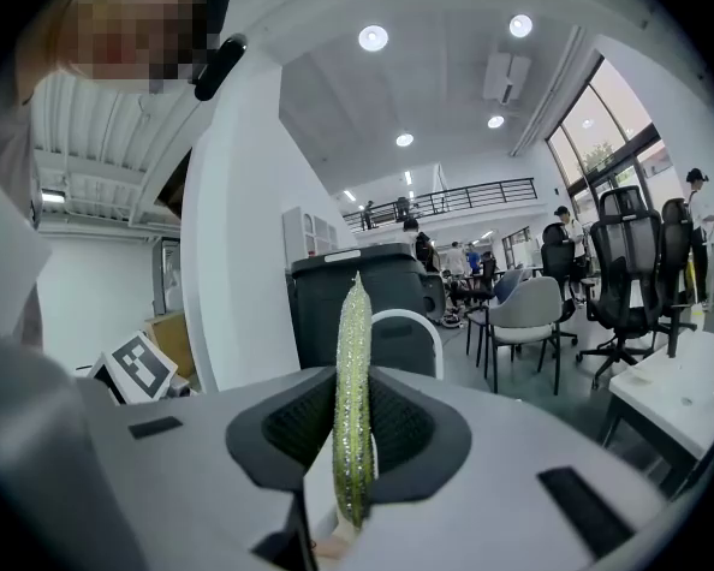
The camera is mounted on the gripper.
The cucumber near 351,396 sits 9.0 centimetres from the camera.
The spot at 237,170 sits 46.1 centimetres from the camera.
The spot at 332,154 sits 476.9 centimetres from the camera.
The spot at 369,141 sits 439.2 centimetres from the camera.
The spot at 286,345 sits 60.8 centimetres from the camera.
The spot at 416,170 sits 522.2 centimetres from the camera.
